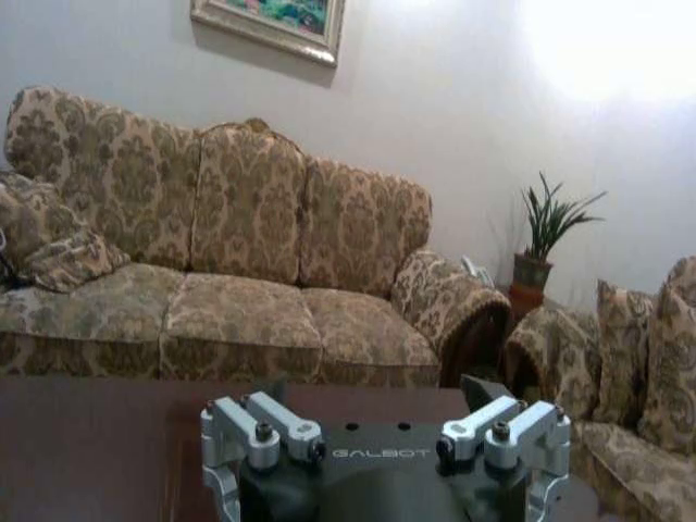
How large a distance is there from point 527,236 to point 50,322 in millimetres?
2876

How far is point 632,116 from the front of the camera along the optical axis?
2799 mm

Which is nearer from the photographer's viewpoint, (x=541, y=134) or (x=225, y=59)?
(x=225, y=59)

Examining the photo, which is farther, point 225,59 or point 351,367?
point 225,59

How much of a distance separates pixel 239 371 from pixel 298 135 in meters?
1.248

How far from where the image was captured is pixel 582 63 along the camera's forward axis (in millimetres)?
2616

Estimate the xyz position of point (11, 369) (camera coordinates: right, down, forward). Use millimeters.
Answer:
(-1019, 232, 1055)

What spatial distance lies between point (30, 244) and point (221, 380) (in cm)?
74.8

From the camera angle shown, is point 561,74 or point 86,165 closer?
point 86,165

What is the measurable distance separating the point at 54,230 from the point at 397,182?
1582mm

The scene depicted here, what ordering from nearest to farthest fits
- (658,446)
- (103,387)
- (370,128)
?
1. (103,387)
2. (658,446)
3. (370,128)

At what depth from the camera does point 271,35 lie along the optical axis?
6.515 ft

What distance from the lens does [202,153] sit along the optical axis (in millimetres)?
1756

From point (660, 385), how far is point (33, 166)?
8.312ft

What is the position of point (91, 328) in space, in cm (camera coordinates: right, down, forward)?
(-83.3, 15.1, 112.7)

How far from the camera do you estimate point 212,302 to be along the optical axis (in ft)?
4.593

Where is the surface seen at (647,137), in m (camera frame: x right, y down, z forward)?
(2.326, -0.758, 2.759)

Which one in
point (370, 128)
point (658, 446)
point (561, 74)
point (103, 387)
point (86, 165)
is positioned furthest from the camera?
point (561, 74)

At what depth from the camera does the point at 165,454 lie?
675 mm

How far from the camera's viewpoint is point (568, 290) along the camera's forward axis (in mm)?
2905

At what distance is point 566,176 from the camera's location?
2764 millimetres

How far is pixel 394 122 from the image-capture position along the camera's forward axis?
2.294m

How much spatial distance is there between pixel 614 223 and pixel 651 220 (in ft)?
0.821
